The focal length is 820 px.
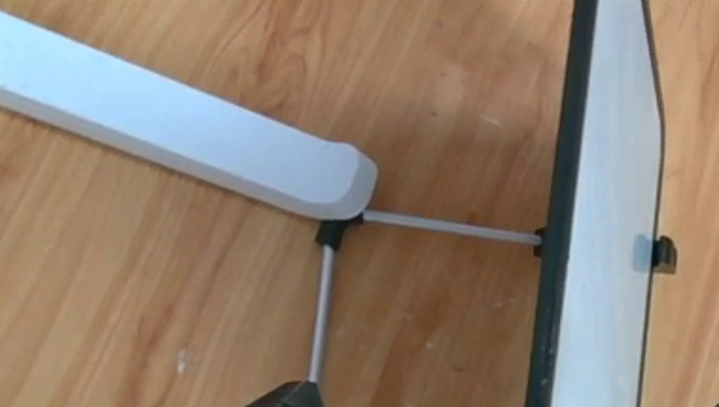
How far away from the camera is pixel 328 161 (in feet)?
1.142

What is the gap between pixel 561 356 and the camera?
0.175 metres

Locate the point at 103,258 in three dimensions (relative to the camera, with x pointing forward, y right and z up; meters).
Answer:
(0.350, -0.100, -0.023)

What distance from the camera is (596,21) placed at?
19.5 cm

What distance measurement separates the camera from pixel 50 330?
1.114ft

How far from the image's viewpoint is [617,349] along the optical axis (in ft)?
0.888

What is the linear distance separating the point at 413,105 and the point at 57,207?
0.157 meters

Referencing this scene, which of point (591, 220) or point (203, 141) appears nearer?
point (591, 220)

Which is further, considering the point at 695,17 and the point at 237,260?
the point at 695,17

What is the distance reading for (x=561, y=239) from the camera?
180 millimetres

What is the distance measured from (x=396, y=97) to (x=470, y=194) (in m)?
0.056

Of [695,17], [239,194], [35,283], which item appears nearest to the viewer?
[35,283]

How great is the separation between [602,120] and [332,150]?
156 mm

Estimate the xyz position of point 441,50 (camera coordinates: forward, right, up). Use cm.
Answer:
(40.3, 4.1, 7.3)

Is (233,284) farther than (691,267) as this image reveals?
No

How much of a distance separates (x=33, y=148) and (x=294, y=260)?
10.9 cm

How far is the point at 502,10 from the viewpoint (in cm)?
41.5

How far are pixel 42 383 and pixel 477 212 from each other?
0.641 ft

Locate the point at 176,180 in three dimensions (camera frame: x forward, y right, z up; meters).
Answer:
(0.363, -0.074, 0.008)

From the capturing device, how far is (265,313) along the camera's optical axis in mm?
357

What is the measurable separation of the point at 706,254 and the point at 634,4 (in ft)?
0.657

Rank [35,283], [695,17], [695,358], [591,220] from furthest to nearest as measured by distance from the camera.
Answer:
[695,17]
[695,358]
[35,283]
[591,220]

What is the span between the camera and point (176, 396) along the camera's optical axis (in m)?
0.342
